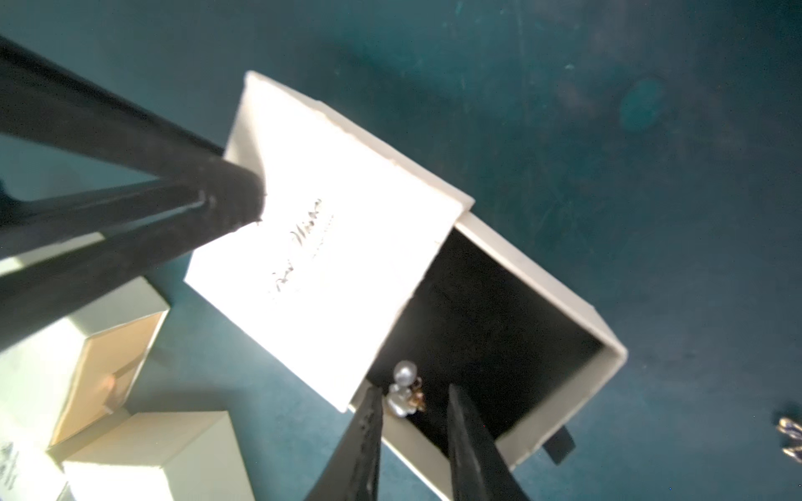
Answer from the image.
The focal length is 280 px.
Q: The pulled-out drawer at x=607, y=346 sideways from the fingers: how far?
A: 5.5 centimetres to the right.
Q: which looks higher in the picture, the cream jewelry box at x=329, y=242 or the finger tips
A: The cream jewelry box at x=329, y=242.
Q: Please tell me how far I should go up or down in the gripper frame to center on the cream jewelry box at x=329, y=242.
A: 4.8 centimetres up.
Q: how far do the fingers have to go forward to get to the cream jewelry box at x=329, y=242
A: ~2.0 centimetres.
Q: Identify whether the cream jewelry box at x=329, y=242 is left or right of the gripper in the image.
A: Left.
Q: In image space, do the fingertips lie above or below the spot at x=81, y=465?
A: Above.
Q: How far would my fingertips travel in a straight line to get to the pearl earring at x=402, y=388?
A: ~1.3 centimetres.
